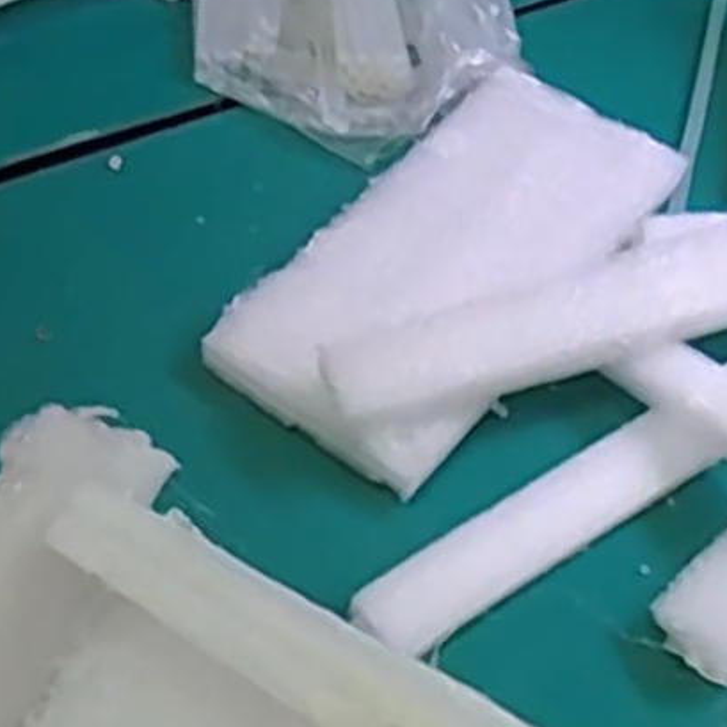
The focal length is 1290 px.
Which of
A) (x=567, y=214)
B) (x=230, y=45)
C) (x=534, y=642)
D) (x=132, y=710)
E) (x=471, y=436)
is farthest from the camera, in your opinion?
(x=230, y=45)

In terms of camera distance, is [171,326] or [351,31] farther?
[351,31]

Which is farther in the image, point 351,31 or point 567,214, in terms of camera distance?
point 351,31

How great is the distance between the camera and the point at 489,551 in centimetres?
46.2

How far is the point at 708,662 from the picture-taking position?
1.414 ft

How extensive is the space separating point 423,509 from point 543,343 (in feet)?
0.24

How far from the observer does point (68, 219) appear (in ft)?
1.87

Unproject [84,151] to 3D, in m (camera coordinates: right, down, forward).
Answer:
(-0.128, -0.097, 0.595)

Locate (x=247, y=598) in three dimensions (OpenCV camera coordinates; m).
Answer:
(-0.022, 0.046, 0.257)

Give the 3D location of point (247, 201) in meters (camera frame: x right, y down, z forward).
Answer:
(-0.052, -0.073, 0.585)

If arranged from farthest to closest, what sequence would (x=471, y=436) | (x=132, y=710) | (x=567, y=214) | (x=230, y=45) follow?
(x=230, y=45) → (x=567, y=214) → (x=471, y=436) → (x=132, y=710)

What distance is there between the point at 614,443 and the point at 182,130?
25.7cm

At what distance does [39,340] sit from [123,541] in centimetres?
27.9

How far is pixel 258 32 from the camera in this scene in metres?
0.63

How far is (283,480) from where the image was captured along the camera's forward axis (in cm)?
49.2

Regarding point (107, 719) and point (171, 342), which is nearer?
point (107, 719)

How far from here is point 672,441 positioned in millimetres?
486

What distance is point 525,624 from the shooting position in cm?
45.2

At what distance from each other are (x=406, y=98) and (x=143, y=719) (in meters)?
0.39

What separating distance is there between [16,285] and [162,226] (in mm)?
67

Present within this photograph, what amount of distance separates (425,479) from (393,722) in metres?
0.25

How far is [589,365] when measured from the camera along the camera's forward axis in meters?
0.48

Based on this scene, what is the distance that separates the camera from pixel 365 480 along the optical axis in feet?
1.58
